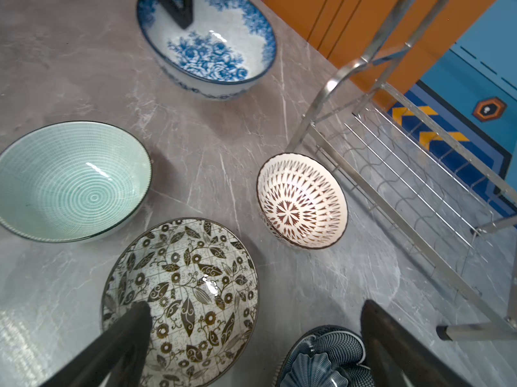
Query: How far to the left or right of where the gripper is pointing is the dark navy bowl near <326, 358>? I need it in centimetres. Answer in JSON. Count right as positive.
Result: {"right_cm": 6.7}
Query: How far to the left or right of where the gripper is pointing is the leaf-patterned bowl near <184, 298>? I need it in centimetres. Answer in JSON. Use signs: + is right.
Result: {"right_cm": -7.2}
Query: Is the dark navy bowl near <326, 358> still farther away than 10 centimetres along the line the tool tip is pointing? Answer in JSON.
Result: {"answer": false}
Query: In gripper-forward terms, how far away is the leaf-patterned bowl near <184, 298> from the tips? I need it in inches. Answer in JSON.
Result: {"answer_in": 3.3}
